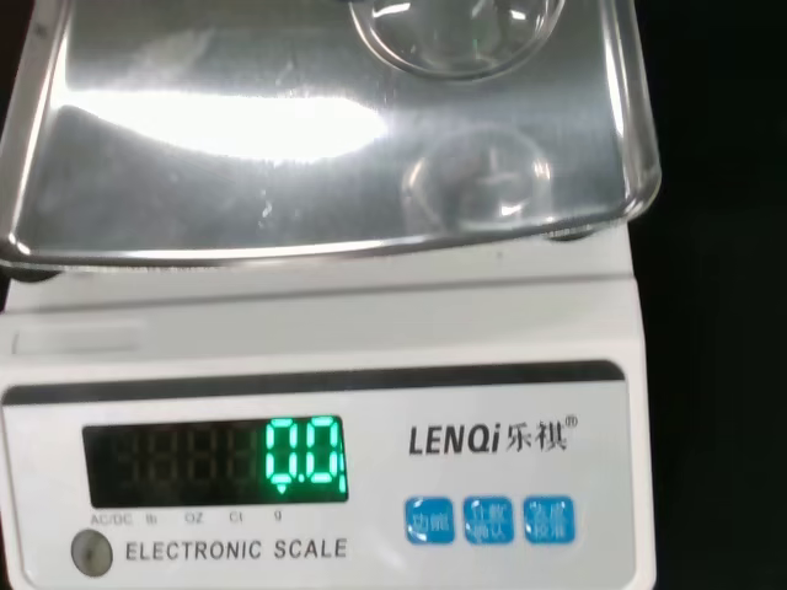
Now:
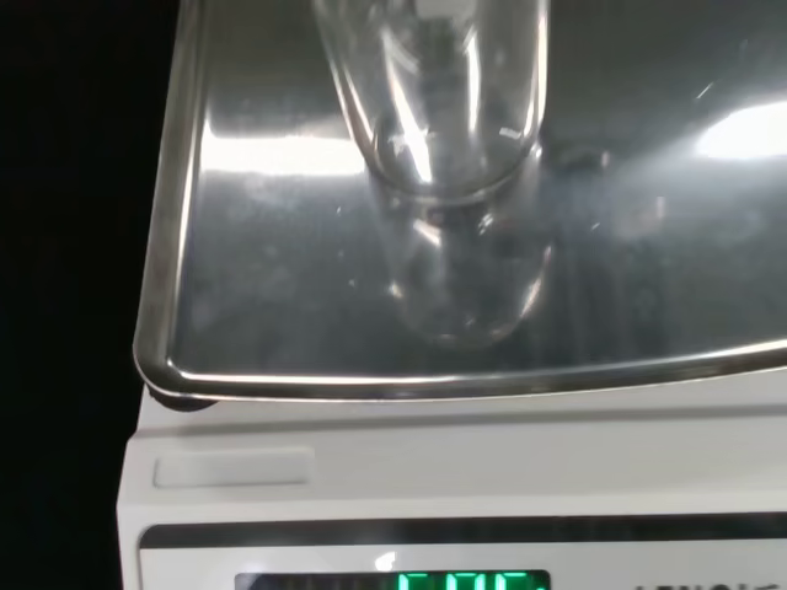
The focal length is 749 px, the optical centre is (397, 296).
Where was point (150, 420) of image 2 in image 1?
[15, 302]
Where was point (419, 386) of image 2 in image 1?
[223, 258]
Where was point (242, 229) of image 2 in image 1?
[87, 131]
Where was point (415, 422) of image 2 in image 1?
[236, 297]
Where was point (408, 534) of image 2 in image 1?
[224, 388]
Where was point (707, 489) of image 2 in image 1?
[468, 344]
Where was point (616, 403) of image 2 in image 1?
[404, 277]
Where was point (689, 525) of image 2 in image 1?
[453, 374]
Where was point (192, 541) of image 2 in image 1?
[44, 399]
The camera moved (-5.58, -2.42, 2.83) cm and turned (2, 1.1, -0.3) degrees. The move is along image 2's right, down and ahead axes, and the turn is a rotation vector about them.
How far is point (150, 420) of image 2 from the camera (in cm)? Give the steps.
Same point in image 1: (15, 302)
Lens distortion: small
With the camera's turn undone = (15, 302) rotated by (-2, -1.1, 0.3) degrees = (-4, 326)
Shift in x = -4 − 150 = -154 px
Pixels from centre = -4 − 397 = -401 px
Depth = (focal length × move right − pixels from centre × move ahead) / shift = (749 × (-5.58) − (-401) × 2.83) / (-154) = (-4179.42 − (-1134.83)) / (-154) = -3044.59 / (-154) = 19.8 cm
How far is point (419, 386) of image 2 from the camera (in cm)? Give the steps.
Same point in image 1: (223, 258)
Lens distortion: small
With the camera's turn undone = (223, 258) rotated by (-2, -1.1, 0.3) degrees = (208, 283)
Shift in x = 208 − 419 = -211 px
Pixels from centre = 208 − 397 = -189 px
Depth = (focal length × move right − pixels from centre × move ahead) / shift = (749 × (-5.58) − (-189) × 2.83) / (-211) = (-4179.42 − (-534.87)) / (-211) = -3644.55 / (-211) = 17.3 cm
